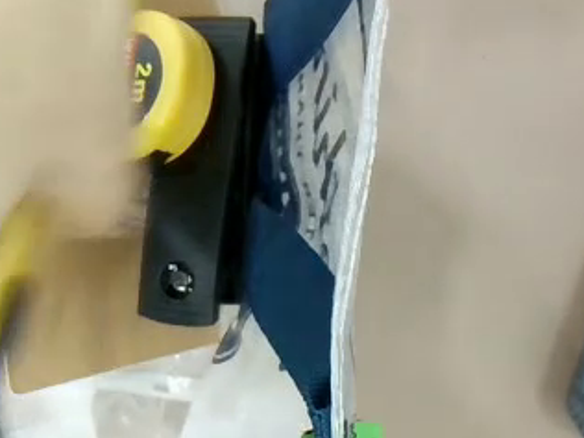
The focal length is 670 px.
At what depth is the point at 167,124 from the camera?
212 mm

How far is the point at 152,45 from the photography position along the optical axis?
0.686 ft

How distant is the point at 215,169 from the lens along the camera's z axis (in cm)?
23.0

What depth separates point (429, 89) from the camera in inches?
13.85

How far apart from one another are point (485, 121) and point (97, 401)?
0.275m

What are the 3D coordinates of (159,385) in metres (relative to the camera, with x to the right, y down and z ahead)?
(-0.078, 0.094, 0.372)

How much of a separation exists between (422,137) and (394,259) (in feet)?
0.223

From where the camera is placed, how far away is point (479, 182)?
0.351 metres

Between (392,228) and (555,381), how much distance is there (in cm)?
12.9

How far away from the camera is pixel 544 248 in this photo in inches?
13.73

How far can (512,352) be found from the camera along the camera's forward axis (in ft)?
1.157

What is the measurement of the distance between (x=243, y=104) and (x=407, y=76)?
15.0cm

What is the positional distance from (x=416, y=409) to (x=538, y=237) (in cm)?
11.9

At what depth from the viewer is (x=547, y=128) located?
0.346 metres

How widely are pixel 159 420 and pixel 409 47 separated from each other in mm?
254

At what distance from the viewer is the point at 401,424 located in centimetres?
36.1

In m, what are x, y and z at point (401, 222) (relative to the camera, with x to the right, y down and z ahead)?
(0.059, 0.002, 0.356)

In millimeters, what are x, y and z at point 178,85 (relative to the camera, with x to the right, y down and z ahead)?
(-37, -43, 209)
